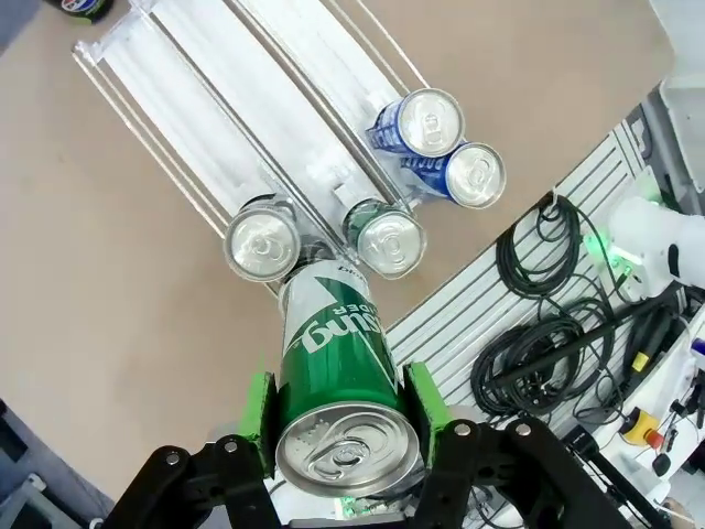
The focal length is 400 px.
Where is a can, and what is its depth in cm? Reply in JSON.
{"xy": [348, 441], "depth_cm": 12.2}
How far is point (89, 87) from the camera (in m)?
0.34
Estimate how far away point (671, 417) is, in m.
0.70
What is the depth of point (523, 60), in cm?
40.7
